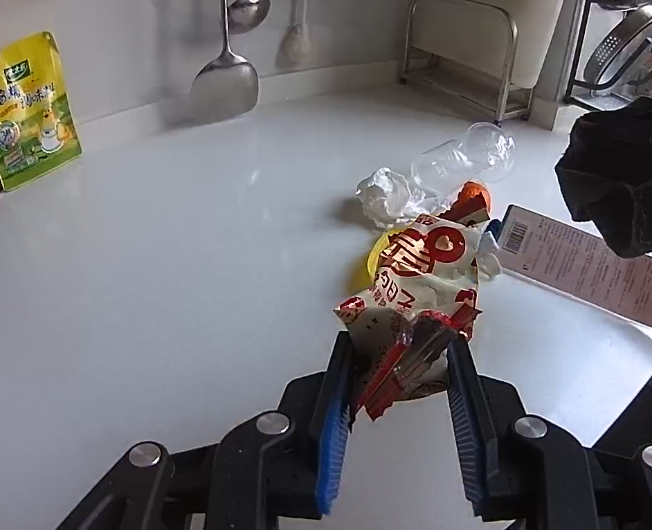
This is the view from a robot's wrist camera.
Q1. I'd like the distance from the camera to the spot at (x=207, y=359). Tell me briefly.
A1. 26.5 centimeters from the camera.

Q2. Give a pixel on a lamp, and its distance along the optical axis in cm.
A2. I can't find the lamp in this picture.

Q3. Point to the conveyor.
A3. I don't see the conveyor anywhere in the frame.

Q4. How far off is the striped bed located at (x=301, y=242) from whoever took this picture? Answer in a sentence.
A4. I don't see a striped bed.

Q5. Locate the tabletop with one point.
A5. (x=160, y=261)

